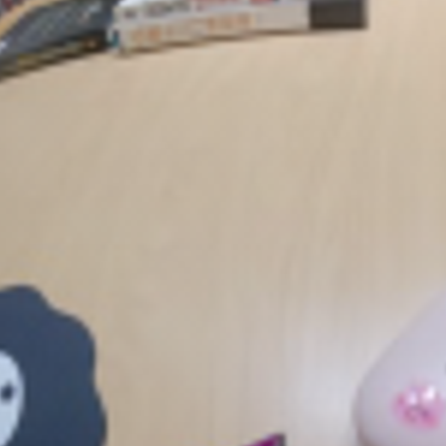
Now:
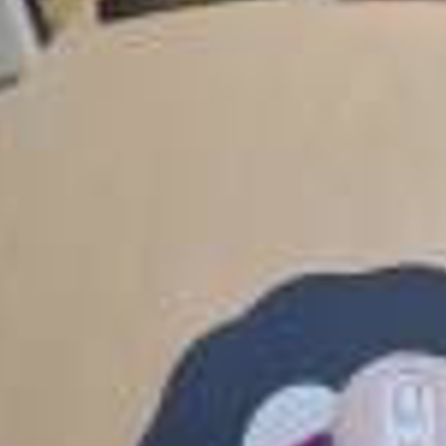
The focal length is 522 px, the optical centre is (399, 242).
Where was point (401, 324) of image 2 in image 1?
[1, 327]
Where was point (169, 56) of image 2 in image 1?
out of view
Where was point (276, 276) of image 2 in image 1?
out of view
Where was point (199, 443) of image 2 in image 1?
out of view
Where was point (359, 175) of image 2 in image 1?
[36, 213]
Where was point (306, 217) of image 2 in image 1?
out of view
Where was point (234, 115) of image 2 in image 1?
out of view
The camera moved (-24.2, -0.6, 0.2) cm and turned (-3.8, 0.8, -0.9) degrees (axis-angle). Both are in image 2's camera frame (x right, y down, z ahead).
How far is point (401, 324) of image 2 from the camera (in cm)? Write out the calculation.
Same point in image 1: (1, 327)
Lens distortion: too large to triangulate
Estimated depth ≈ 23.6 cm
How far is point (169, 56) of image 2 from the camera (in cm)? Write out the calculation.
Same point in image 1: out of view, so can't triangulate
Estimated depth ≈ 39.5 cm
